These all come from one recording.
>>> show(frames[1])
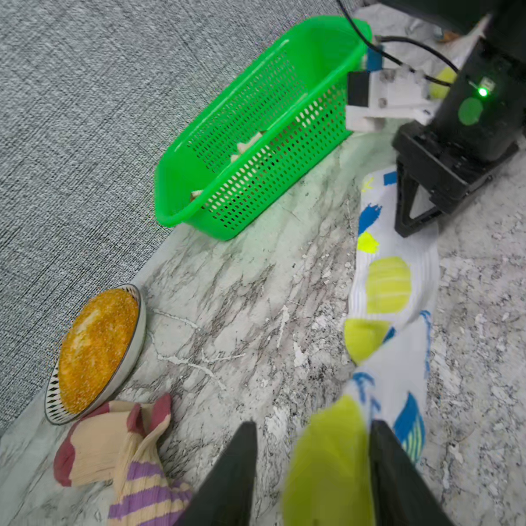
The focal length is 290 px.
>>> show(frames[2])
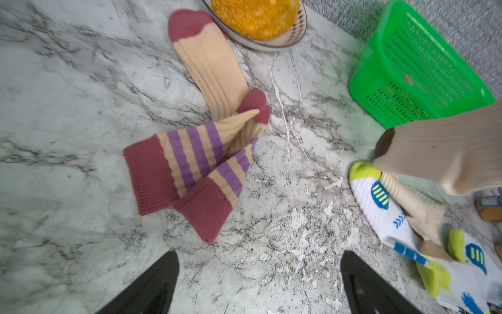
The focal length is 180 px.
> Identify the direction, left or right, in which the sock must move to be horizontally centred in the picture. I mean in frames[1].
Left
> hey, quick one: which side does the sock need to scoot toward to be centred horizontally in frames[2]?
Left
